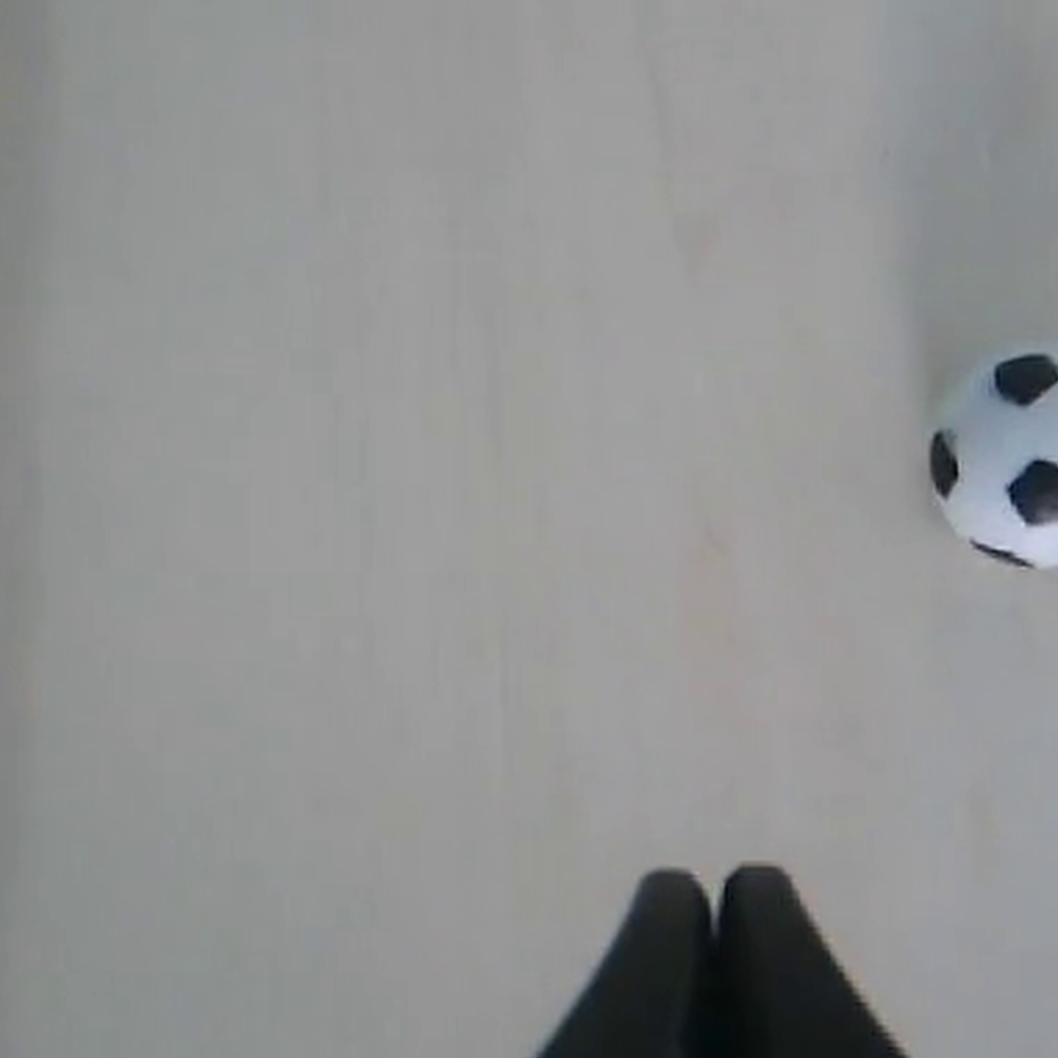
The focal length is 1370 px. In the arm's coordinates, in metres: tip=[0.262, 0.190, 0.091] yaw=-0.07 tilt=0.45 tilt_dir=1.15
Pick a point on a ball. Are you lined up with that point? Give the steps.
Ball: at (1045, 445)
Going straight down, the gripper lands at: (610, 844)
Error right in the image ≈ 0.059 m
Error up in the image ≈ 0.061 m
Image right, in the arm's axes = (cos(yaw), sin(yaw)) = (cos(-0.07), sin(-0.07)) = (0.998, -0.070)
Image up, in the arm's axes = (-sin(yaw), cos(yaw)) = (0.070, 0.998)
Move = error right × image right + error up × image up = 0.059 × (0.998, -0.070) + 0.061 × (0.070, 0.998) = (0.063, 0.057) m
New position = tip + move = (0.262, 0.190) + (0.063, 0.057) = (0.325, 0.247) m
Distance to move = √(0.063² + 0.057²) = 0.085 m
Lined up (within 0.02 m)? 0.085 ≥ 0.02, so no
